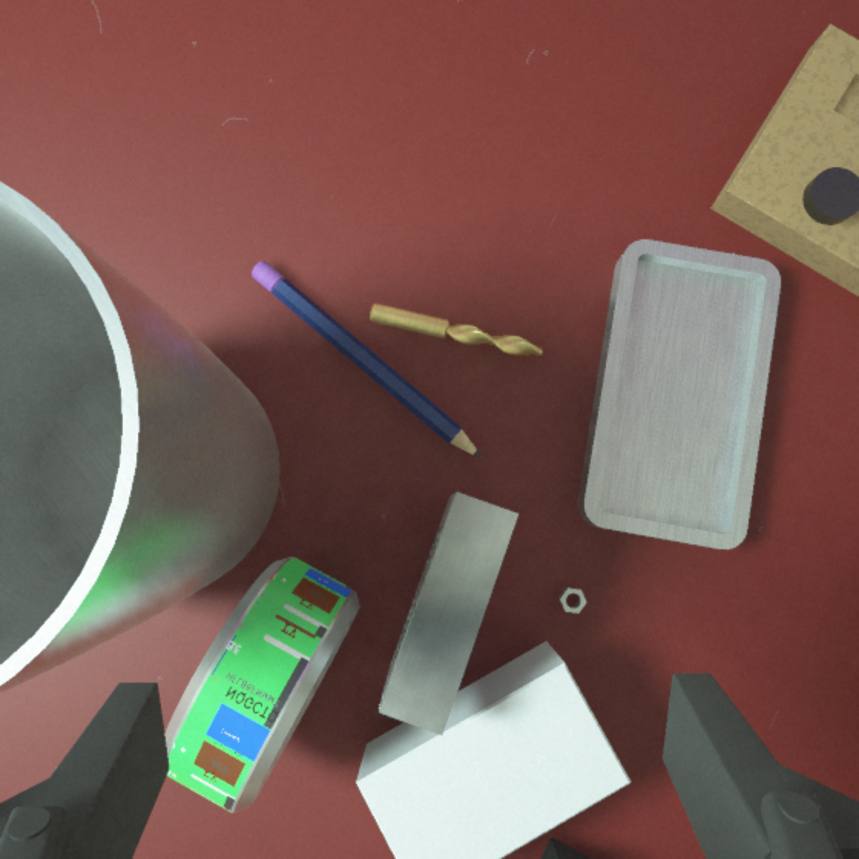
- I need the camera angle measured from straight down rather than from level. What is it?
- About 6°.
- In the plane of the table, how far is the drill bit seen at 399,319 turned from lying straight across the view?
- About 14°.
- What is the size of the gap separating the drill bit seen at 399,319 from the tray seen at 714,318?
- About 26 millimetres.
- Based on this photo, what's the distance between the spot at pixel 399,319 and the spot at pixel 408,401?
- About 36 millimetres.
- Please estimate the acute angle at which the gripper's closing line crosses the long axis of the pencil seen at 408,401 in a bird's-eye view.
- About 41°.
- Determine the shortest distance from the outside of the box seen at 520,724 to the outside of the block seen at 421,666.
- About 7 millimetres.
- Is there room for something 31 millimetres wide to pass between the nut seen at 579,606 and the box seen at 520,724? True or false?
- False.
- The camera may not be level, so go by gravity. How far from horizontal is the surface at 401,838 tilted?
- About 0°.
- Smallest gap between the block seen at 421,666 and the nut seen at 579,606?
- About 35 millimetres.
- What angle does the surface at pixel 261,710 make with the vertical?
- About 84°.
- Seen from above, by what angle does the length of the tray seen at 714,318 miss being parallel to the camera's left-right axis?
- About 80°.
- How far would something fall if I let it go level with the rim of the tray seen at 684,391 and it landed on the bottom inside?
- About 8 millimetres.
